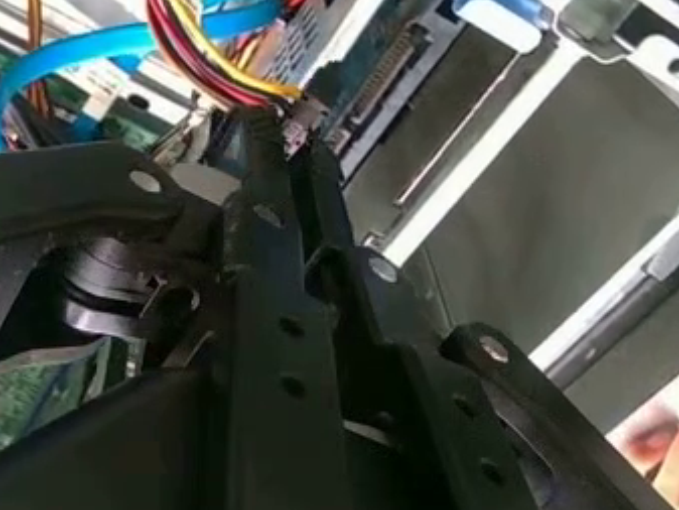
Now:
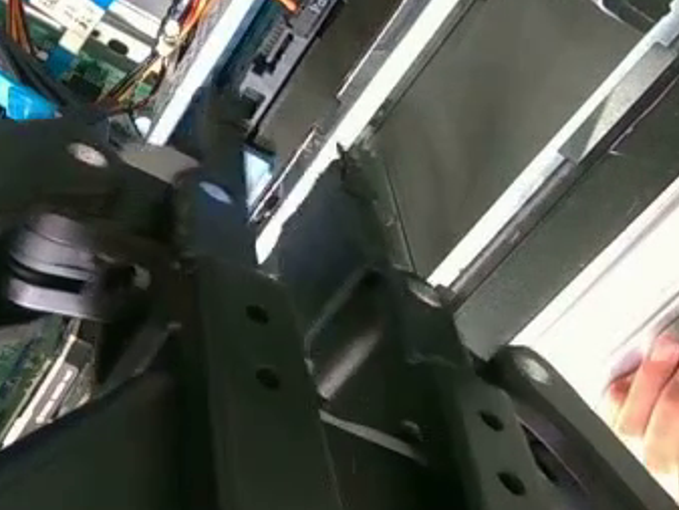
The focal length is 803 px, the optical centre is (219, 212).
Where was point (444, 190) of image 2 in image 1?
[489, 267]
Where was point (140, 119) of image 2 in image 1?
hidden
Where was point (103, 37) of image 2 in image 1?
[127, 93]
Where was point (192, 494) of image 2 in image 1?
on the gripper
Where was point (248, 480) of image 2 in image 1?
on the gripper
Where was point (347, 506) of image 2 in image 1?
on the gripper
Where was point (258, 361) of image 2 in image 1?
on the gripper
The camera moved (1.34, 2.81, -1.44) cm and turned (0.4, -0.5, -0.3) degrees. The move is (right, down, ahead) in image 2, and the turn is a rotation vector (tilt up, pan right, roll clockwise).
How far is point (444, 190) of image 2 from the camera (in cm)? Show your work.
Same point in image 1: (489, 267)
Lens distortion: small
Without the rotation = (489, 267) rotated by (-0.4, 0.5, 0.3) degrees = (497, 274)
Disparity in y = 274 − 190 = 84 px
Pixels from centre = 274 − 212 = 62 px
Depth = (focal length × move down − pixels from centre × move ahead) / disparity = (803 × 2.81 − 62 × (-1.44)) / 84 = (2256.43 − (-89.28)) / 84 = 2345.71 / 84 = 27.9 cm
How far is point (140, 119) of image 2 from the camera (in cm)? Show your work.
Same point in image 1: hidden, so can't triangulate
Depth ≈ 29.7 cm
